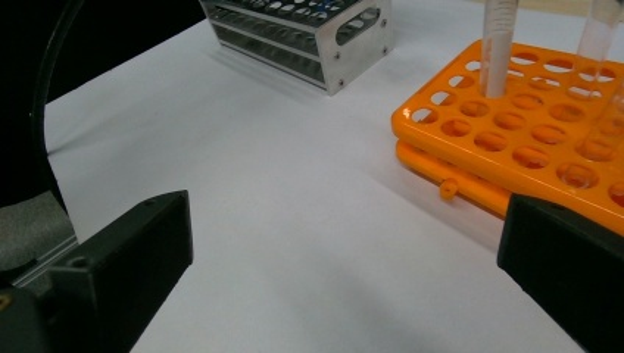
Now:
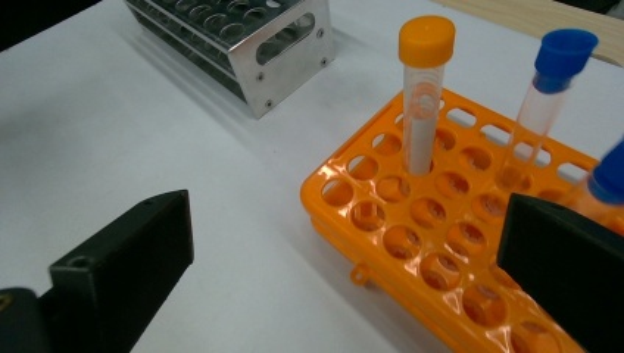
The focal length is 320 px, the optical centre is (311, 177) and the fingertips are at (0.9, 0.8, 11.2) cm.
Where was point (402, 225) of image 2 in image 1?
[488, 131]
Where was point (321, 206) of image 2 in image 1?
[412, 125]
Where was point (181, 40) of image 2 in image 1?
[266, 39]
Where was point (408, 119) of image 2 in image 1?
[488, 38]
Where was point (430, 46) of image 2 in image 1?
out of view
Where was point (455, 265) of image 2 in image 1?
[544, 152]
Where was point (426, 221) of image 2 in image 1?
[509, 125]
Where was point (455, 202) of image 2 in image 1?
[533, 112]
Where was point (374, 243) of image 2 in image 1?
[467, 143]
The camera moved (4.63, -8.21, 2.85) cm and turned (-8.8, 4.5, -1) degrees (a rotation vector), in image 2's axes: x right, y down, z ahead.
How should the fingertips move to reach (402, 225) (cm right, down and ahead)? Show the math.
Match in image 1: (488, 131)
Lens distortion: small
Corrected for the turn = (488, 131) rotated by (8.8, -4.5, 1) degrees = (463, 85)
Parallax in y = 85 - 225 = -140 px
Pixels from centre = 85 - 177 = -92 px
Depth = (focal length · move down - pixels from centre · move ahead) / parallax = (320 · (-8.21) - (-92) · 2.85) / (-140) = (-2627.2 - (-262.2)) / (-140) = -2365 / (-140) = 16.9 cm
Right of the camera = (x - centre x) · depth / focal length = (402 - 311) · 16.9 / 320 = 4.8 cm
Down from the camera = (y - centre y) · depth / focal length = (225 - 177) · 16.9 / 320 = 2.5 cm
From the fingertips = (right, down, depth) - fingertips = (4.8, 2.5, 16.9) - (0.9, 0.8, 11.2) = (3.9, 1.7, 5.7) cm
Is that point where the fingertips would close? no
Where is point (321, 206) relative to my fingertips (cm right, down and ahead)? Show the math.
Match in image 1: (412, 125)
Lens distortion: small
Corrected for the turn = (412, 125) rotated by (8.8, -4.5, 1) degrees = (389, 76)
Parallax in y = 76 - 206 = -130 px
Pixels from centre = 76 - 177 = -101 px
Depth = (focal length · move down - pixels from centre · move ahead) / parallax = (320 · (-8.21) - (-101) · 2.85) / (-130) = (-2627.2 - (-287.85)) / (-130) = -2339.35 / (-130) = 18.0 cm
Right of the camera = (x - centre x) · depth / focal length = (321 - 311) · 18.0 / 320 = 0.6 cm
Down from the camera = (y - centre y) · depth / focal length = (206 - 177) · 18.0 / 320 = 1.6 cm
From the fingertips = (right, down, depth) - fingertips = (0.6, 1.6, 18.0) - (0.9, 0.8, 11.2) = (-0.3, 0.8, 6.8) cm
Is that point where the fingertips would close? no
